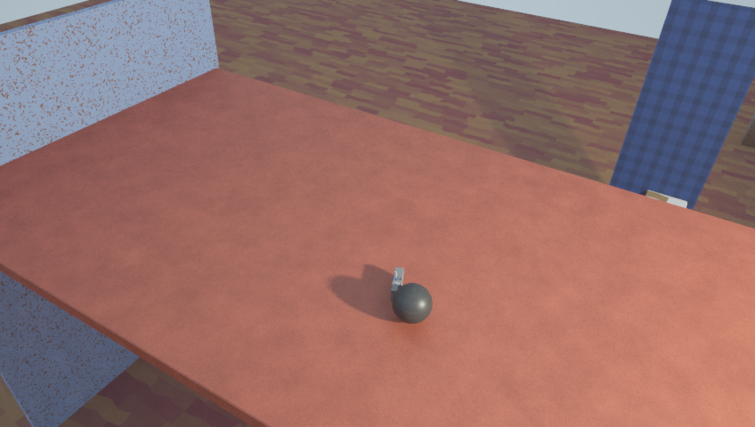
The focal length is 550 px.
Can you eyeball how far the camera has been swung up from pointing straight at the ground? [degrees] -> 53 deg
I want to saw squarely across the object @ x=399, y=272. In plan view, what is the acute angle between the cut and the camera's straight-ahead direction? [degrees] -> 82 deg
